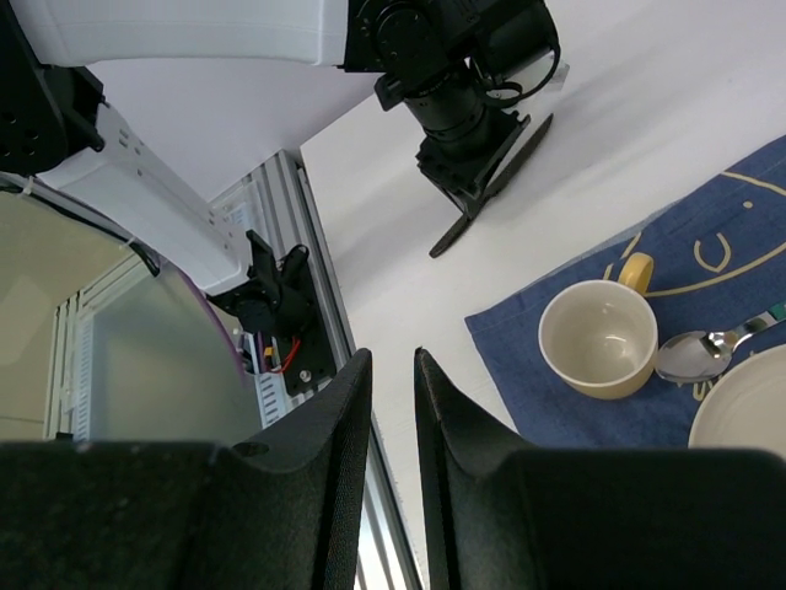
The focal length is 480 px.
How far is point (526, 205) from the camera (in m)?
0.53
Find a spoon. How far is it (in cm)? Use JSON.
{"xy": [694, 357], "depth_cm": 38.1}
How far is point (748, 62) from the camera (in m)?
0.47
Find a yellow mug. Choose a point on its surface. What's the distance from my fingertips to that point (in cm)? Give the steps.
Where the fingertips would meet: at (394, 352), depth ≈ 14.9 cm
Yellow mug: at (598, 326), depth ≈ 40.2 cm
Forward = object depth − fingertip depth = 40.2 − 14.9 = 25.3 cm
Right of the fingertips ≈ 16.9 cm
Down from the fingertips ≈ 0.7 cm
Total distance = √(forward² + right² + down²) = √(25.3² + 16.9² + 0.7²) = 30.4 cm
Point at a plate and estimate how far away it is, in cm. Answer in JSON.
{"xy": [743, 411], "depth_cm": 36.0}
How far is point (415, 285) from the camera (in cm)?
56.0
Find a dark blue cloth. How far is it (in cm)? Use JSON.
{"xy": [735, 212], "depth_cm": 42.1}
